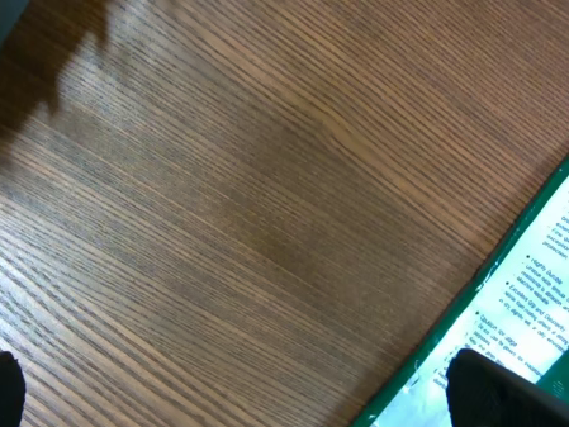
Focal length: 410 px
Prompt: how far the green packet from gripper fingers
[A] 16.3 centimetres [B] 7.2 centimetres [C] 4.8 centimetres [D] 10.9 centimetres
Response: [A] 16.3 centimetres

